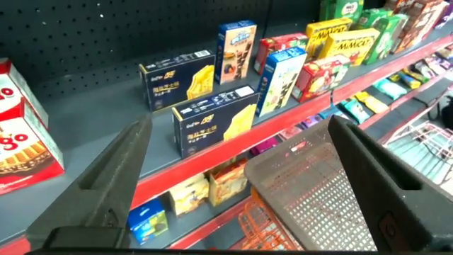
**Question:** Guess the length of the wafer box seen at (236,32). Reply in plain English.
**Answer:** Maybe 15.8 cm.

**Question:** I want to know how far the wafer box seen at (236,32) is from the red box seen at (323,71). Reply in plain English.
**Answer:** roughly 23.1 cm

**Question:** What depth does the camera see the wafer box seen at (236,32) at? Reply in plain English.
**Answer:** I'd estimate 54.0 cm.

